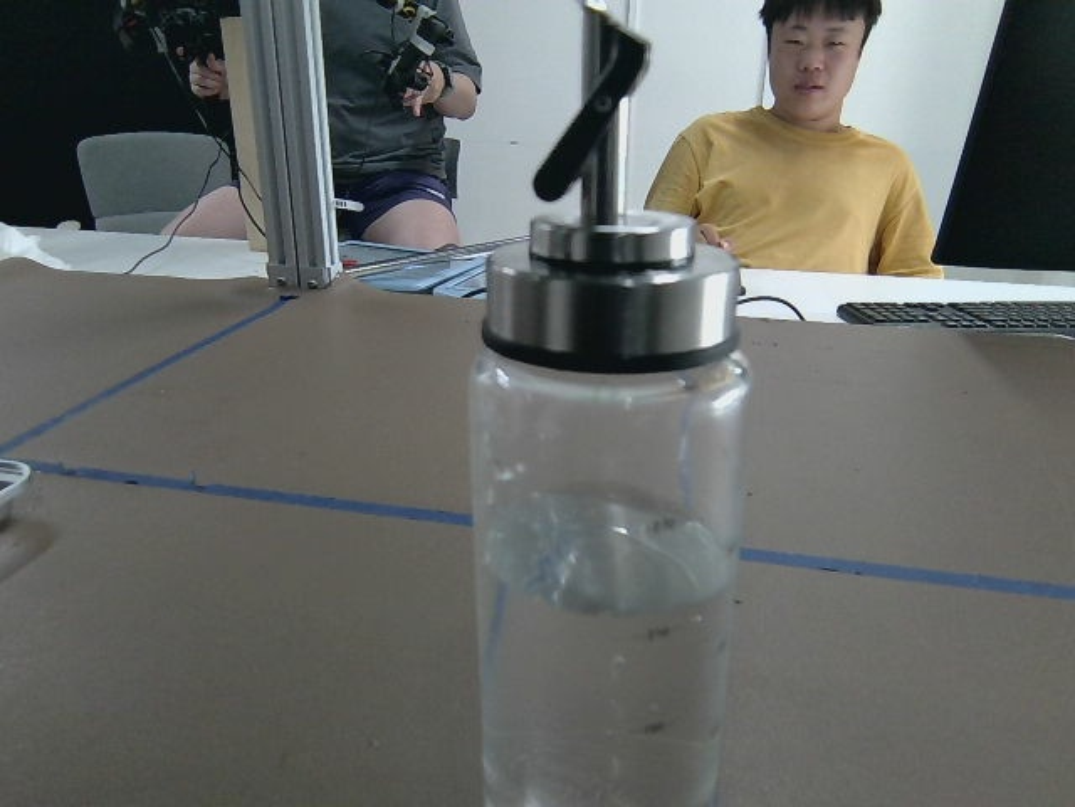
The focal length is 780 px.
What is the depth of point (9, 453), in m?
0.435
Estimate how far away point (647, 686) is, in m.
0.168
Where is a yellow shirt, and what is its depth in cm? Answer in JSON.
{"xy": [800, 197], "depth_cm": 148.1}
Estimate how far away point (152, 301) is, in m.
0.731
